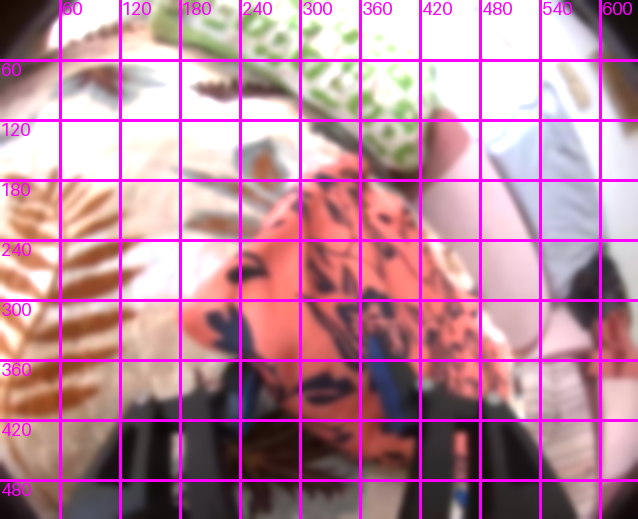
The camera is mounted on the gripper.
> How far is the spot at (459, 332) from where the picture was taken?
26.7 centimeters or so.
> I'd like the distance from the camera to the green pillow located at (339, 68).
The camera is 22.5 centimeters from the green pillow located at (339, 68).
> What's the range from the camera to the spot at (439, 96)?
Depth: 49.2 centimeters.
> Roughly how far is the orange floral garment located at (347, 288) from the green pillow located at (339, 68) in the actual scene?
I get 27.7 centimeters.
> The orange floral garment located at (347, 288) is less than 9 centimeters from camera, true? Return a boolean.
False
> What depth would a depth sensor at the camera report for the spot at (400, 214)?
The spot at (400, 214) sits about 27.8 centimeters away.
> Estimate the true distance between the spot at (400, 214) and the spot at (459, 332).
Best guess: 16.6 centimeters.
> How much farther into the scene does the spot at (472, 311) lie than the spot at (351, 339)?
It's 17.9 centimeters farther away.
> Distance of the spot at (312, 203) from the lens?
Its depth is about 16.1 centimeters.
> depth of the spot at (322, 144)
27.2 centimeters, roughly.
